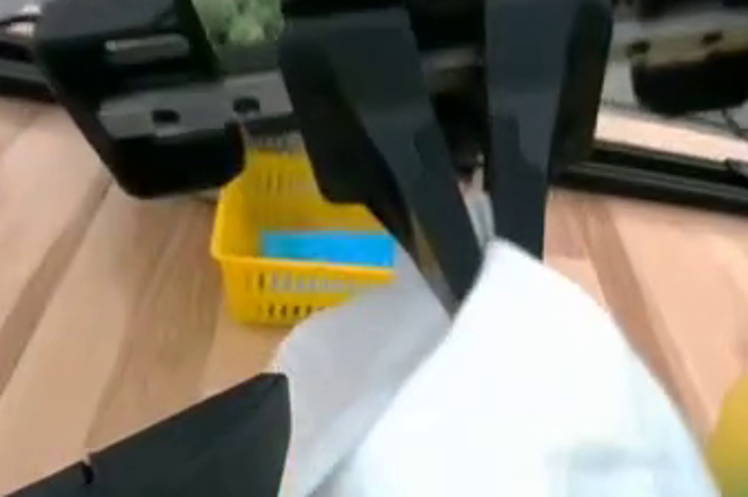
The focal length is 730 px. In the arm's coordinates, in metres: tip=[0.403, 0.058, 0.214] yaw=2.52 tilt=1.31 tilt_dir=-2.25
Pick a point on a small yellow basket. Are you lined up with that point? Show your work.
Small yellow basket: pixel (278, 289)
Where the gripper would land, going straight down: (525, 454)
Gap right in the picture ≈ -0.081 m
Gap up in the picture ≈ 0.247 m
Picture right, in the arm's axes = (cos(yaw), sin(yaw)) = (cos(2.52), sin(2.52)) = (-0.813, 0.582)
Picture up, in the arm's axes = (-sin(yaw), cos(yaw)) = (-0.582, -0.813)
Move = gap right · picture right + gap up · picture up = -0.081 · (-0.813, 0.582) + 0.247 · (-0.582, -0.813) = (-0.078, -0.248) m
Target = tip + move = (0.403, 0.058) + (-0.078, -0.248) = (0.325, -0.190) m
Distance to move = √((-0.078)² + (-0.248)²) = 0.260 m
Lined up (within 0.02 m)? 0.260 ≥ 0.02, so no
